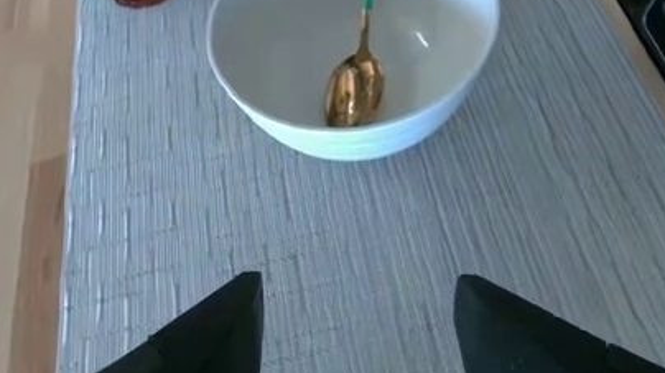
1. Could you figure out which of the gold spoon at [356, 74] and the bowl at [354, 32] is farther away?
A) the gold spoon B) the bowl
B
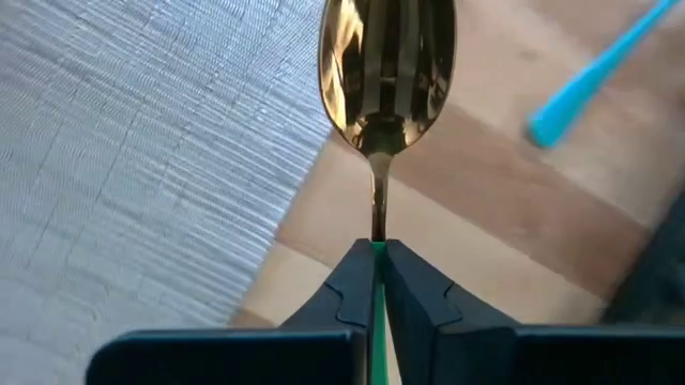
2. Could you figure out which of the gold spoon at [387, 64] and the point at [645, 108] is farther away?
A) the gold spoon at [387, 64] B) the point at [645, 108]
B
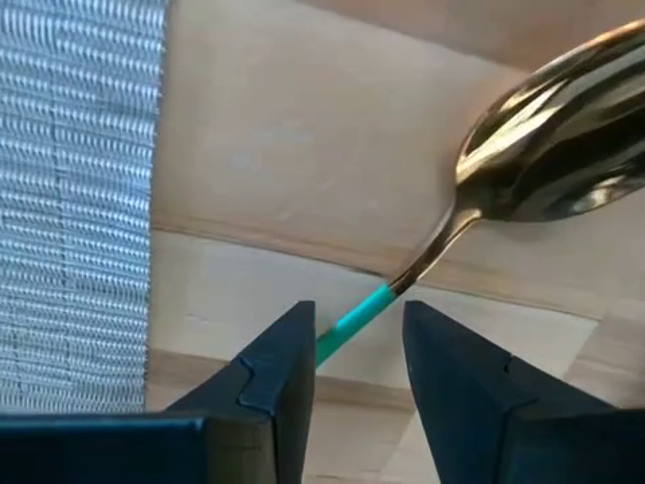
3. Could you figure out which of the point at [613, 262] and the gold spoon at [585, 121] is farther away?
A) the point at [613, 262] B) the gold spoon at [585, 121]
A
